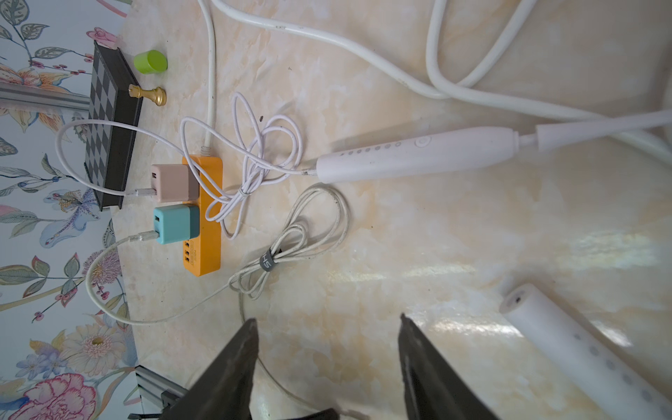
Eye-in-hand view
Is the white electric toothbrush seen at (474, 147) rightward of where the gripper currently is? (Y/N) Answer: Y
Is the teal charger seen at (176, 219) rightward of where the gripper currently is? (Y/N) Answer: N
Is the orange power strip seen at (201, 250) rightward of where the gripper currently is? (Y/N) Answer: N
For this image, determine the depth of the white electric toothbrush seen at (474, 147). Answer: 139 millimeters
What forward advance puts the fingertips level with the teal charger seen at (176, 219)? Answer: 183 millimeters
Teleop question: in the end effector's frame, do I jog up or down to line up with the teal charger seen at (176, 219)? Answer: Down
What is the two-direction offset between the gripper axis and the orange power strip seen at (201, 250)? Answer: Left by 175 millimeters, then down by 110 millimeters
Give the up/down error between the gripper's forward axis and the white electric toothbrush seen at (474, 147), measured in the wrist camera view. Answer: Up by 52 millimeters
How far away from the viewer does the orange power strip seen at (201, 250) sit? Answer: 321 millimeters
